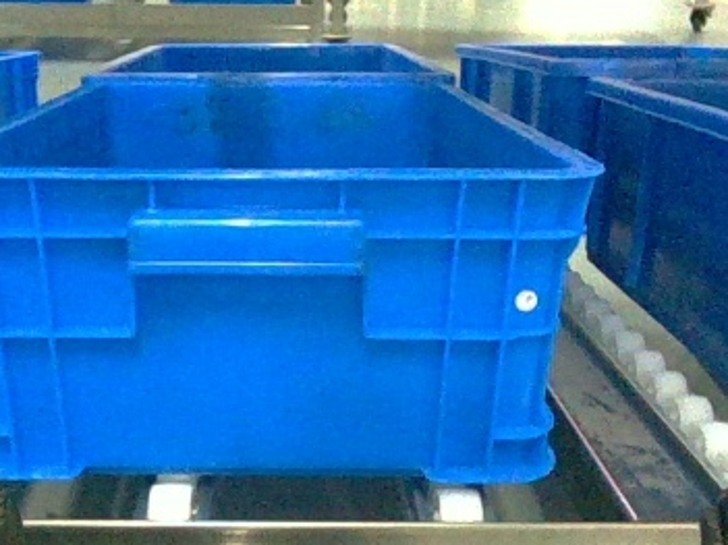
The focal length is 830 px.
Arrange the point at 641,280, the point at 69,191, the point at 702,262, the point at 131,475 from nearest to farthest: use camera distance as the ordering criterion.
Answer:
the point at 69,191
the point at 131,475
the point at 702,262
the point at 641,280

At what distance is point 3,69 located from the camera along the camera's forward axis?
98.0 centimetres

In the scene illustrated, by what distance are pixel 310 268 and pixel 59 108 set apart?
33.9cm

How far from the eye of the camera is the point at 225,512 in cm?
43.7

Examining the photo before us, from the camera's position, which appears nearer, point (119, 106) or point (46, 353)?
point (46, 353)

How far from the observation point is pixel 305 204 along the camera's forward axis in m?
0.374

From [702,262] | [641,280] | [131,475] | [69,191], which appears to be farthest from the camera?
[641,280]

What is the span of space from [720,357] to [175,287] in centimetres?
38.8

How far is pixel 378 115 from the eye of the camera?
0.787 meters

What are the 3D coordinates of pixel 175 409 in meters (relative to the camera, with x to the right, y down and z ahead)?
(-0.095, 0.069, 0.404)

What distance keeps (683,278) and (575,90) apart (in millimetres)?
261

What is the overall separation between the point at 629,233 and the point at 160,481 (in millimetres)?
484

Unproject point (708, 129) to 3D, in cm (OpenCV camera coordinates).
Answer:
(23.3, -9.6, 60.4)

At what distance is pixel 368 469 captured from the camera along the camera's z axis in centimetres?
42.4

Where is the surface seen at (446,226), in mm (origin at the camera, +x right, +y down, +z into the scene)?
(36, -19, 382)

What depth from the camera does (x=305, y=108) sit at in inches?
30.68

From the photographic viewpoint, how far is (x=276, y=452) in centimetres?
41.7

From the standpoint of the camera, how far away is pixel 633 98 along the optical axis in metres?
0.728

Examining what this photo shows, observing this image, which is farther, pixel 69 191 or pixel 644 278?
pixel 644 278

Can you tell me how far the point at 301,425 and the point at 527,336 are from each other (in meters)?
0.119

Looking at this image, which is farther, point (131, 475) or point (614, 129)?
point (614, 129)

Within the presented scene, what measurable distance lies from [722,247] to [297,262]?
34.1cm

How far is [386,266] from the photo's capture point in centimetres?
38.4
